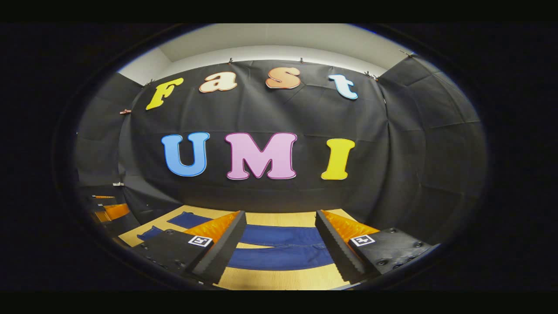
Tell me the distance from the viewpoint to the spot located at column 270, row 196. About 28.5 in.
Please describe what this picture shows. A fisheye view shows an open gripper with orange and black jaws over a pale wooden surface with dark blue cloth on it, facing a black backdrop with colourful letters that spell "Fast UMI".
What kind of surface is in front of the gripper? A pale wooden surface
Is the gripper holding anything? No, its jaws are open and there is nothing between them.
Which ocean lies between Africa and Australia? The Indian Ocean lies between Africa and Australia.
